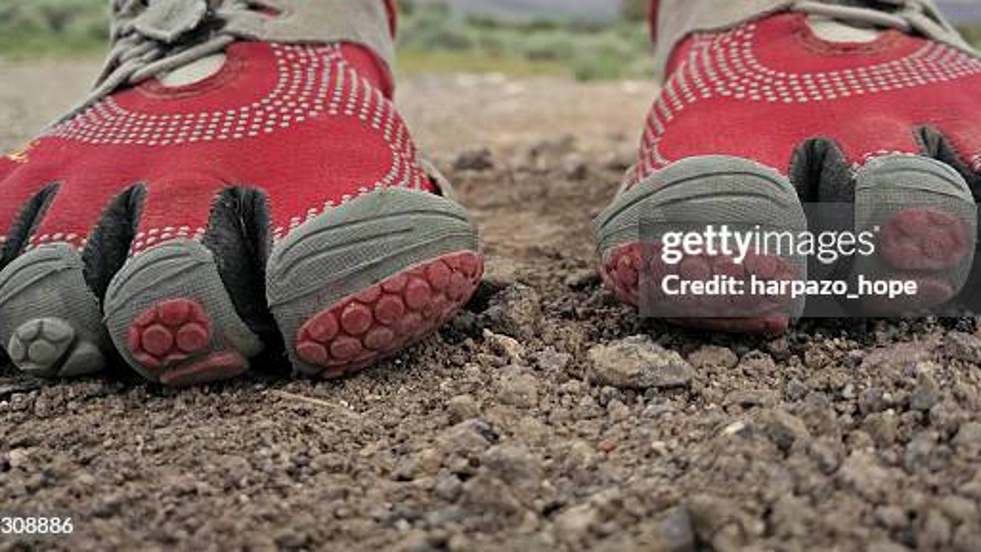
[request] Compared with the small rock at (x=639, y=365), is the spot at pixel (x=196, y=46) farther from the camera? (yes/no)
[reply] Yes
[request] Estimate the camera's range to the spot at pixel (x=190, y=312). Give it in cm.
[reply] 26.5 cm
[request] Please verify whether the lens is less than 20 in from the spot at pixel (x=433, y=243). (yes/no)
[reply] Yes
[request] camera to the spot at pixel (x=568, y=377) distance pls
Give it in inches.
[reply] 10.7 in
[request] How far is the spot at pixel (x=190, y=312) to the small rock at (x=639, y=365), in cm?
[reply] 7.2 cm
